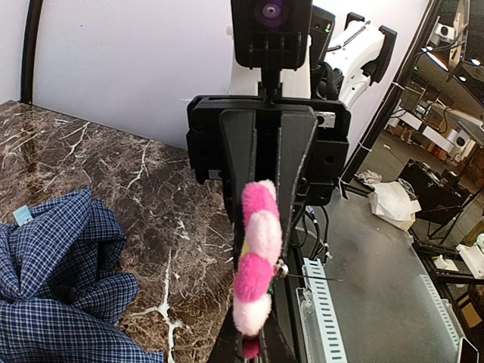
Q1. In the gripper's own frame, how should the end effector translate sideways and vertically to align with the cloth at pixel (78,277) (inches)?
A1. left by 7 inches and down by 5 inches

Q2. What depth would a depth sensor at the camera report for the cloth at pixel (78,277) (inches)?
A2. 10 inches

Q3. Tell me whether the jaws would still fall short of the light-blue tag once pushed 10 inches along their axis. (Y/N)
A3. N

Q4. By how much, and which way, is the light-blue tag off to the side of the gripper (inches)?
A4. left by 9 inches

